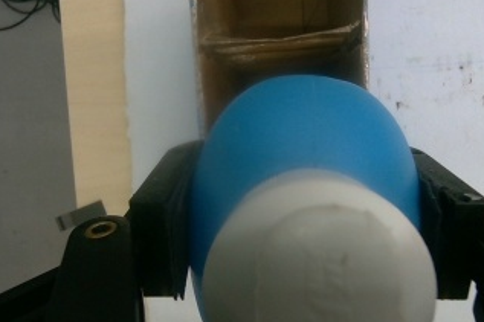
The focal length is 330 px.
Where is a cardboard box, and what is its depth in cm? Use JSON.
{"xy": [280, 25], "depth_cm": 35.9}
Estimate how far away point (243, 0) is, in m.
0.359
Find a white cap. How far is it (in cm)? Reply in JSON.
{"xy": [319, 260], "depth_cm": 5.6}
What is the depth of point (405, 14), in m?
0.353
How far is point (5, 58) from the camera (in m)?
1.104
